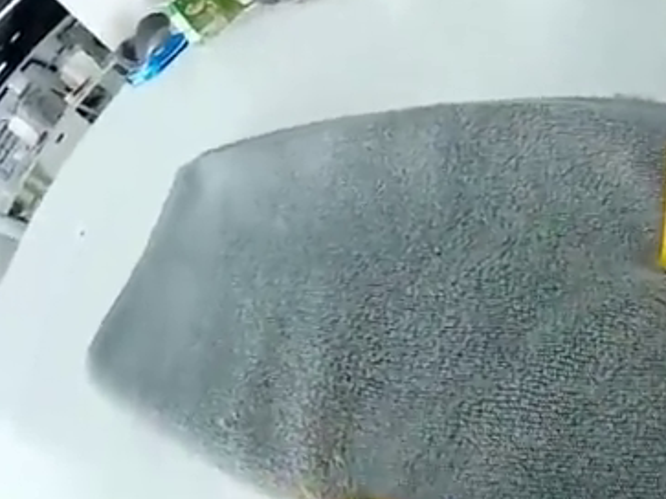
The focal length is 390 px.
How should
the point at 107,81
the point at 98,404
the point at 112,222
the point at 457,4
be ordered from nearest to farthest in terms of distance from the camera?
1. the point at 98,404
2. the point at 457,4
3. the point at 112,222
4. the point at 107,81

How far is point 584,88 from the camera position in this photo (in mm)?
161

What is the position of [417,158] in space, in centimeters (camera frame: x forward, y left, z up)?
(16.9, -3.6, 4.2)

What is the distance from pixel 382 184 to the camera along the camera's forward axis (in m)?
0.171

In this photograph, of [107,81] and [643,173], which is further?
[107,81]

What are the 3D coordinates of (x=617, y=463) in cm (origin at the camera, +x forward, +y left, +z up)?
(7.5, -8.0, -5.6)

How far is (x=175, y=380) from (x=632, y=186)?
0.217 meters

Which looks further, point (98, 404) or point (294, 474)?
point (98, 404)

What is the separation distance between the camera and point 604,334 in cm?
9.6

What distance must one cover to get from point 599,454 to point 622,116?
144 mm

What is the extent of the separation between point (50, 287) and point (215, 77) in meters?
0.318

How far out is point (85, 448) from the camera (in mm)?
202

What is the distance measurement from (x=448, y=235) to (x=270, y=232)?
8.9cm

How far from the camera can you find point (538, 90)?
17.3cm

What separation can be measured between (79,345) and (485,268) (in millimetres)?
306

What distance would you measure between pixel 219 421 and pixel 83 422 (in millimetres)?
158

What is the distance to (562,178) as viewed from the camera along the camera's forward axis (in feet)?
0.429

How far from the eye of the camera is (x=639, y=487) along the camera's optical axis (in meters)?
0.067

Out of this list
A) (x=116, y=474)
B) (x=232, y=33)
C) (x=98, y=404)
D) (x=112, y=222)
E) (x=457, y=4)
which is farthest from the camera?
(x=232, y=33)

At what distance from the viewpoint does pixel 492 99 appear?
0.596 feet

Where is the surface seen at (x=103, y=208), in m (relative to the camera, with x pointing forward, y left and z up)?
(0.392, 0.263, 0.060)

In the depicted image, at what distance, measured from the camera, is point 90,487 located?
7.15 inches

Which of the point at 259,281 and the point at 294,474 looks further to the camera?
the point at 259,281
